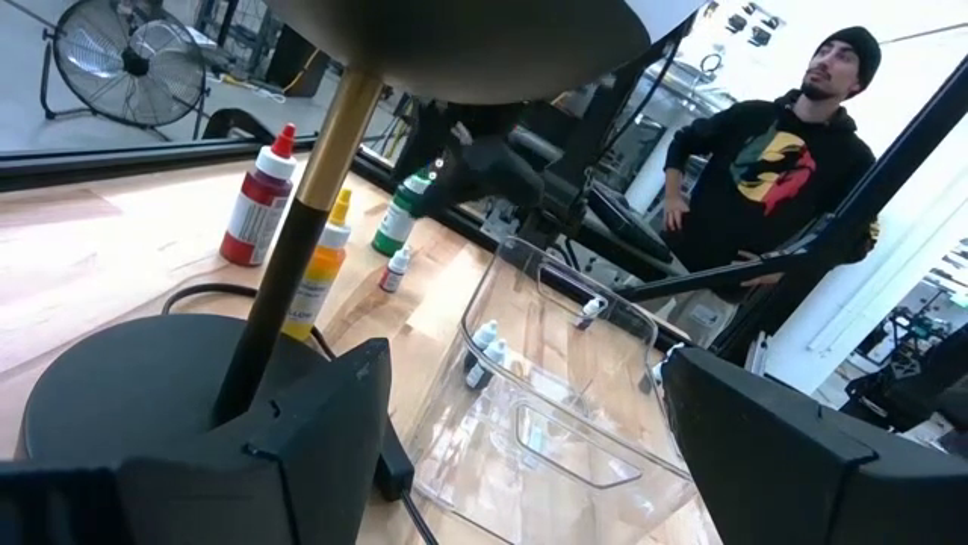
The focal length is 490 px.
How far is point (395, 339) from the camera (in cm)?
43.3
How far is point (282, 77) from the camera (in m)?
3.085
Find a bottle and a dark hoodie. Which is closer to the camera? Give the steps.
Bottle: at (266, 186), depth: about 39.1 cm
Dark hoodie: at (788, 165), depth: about 158.0 cm
Depths: 39.1 < 158.0
Answer: bottle
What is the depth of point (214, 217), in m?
0.461
